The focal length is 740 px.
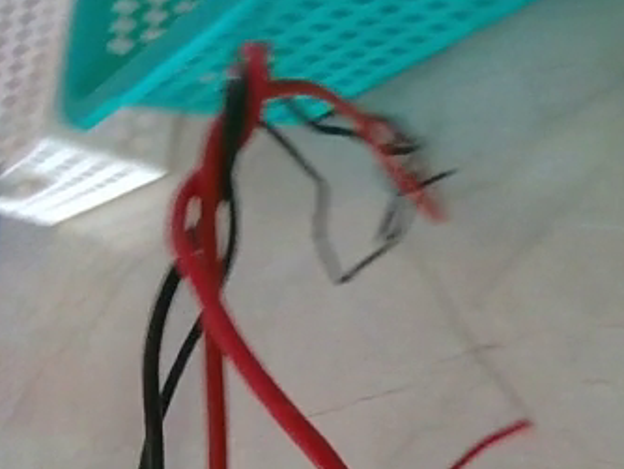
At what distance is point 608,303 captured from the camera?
216mm

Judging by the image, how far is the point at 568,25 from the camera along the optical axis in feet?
0.853

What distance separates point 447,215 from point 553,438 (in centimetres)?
9.7

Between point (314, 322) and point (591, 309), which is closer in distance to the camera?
point (591, 309)

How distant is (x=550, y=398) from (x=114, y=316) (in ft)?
1.102

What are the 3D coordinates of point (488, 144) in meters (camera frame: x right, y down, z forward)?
(0.066, -0.033, 0.274)

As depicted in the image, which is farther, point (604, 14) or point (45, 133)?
point (45, 133)

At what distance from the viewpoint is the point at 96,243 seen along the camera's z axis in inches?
21.58

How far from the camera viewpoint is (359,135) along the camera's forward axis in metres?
0.335

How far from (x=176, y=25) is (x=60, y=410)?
0.356 meters

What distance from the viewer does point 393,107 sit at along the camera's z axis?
0.323 m

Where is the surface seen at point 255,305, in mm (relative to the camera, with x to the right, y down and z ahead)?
(-28, 36, 365)

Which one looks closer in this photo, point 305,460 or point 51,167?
point 305,460

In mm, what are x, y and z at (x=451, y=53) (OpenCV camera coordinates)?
(57, -73, 304)

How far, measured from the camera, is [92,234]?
0.559m

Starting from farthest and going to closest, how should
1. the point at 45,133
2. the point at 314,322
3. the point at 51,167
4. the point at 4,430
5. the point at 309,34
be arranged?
the point at 4,430, the point at 51,167, the point at 45,133, the point at 314,322, the point at 309,34

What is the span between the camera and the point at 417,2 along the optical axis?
256mm

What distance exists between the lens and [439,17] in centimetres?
26.9

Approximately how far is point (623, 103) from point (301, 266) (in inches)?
6.35

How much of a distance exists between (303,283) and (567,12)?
0.518 feet

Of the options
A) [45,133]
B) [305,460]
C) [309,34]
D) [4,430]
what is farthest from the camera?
[4,430]

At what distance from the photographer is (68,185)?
0.502 metres

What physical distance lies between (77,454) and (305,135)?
270 mm
